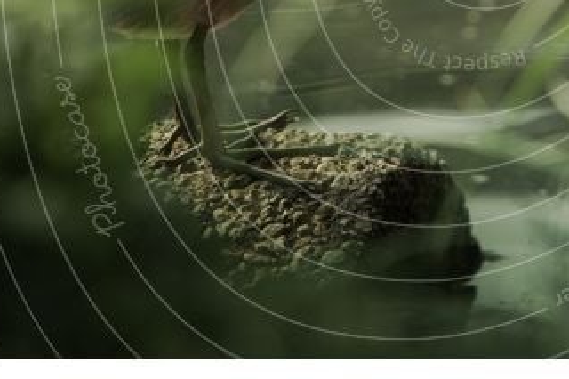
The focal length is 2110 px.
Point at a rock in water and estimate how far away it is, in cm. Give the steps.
Pixel: (335, 212)
Opposite edges: (146, 173), (470, 230)
Span in pixels = sqrt((470 - 146)^2 + (230 - 173)^2) = 329 px
Physical span ≈ 17.7 cm
Distance from the camera = focal length * physical span / span in pixels = 2110 * 17.7 / 329 = 113.5 cm
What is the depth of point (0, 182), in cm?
113.1
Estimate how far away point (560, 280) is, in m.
1.161
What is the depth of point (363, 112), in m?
1.149
